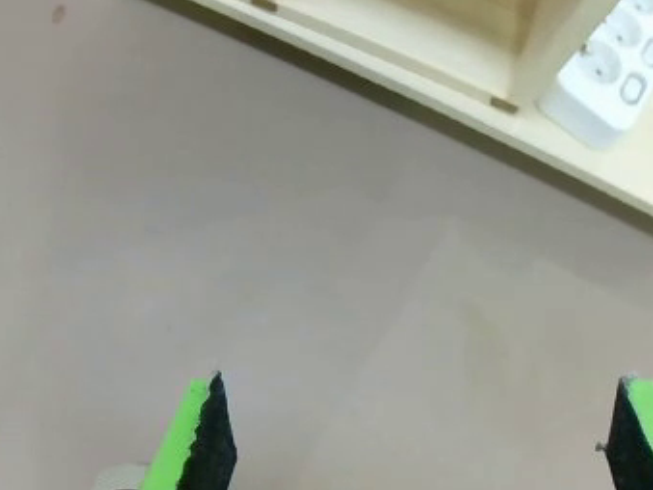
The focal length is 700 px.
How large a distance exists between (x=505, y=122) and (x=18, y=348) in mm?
392

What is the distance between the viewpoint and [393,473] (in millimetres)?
477

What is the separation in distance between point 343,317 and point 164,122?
0.201 m

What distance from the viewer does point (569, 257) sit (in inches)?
20.88

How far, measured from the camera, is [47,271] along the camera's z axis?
486mm

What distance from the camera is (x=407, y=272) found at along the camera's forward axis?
1.687 ft

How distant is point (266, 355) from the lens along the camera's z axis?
0.489m

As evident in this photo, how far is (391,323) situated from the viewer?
50.4cm

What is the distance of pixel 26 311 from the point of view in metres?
0.477

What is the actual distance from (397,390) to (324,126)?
20.7 cm

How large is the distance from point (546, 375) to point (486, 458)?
0.078 meters

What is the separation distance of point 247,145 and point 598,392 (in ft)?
1.086

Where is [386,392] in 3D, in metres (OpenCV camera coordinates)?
(0.042, 0.106, 0.491)

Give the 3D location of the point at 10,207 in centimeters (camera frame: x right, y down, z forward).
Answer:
(-24.1, -2.5, 49.4)

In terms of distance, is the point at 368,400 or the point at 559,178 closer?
the point at 368,400

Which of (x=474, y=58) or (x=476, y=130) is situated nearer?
(x=474, y=58)

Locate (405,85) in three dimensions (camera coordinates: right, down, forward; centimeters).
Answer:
(5.6, -11.5, 49.4)

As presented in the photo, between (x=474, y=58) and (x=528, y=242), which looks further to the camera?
(x=528, y=242)

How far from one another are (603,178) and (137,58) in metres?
0.376

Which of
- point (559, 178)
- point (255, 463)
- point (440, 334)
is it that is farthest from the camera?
point (559, 178)

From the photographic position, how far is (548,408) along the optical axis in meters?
0.500

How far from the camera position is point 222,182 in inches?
20.33

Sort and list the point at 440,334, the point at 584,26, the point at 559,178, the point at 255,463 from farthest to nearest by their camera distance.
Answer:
the point at 559,178 → the point at 440,334 → the point at 255,463 → the point at 584,26
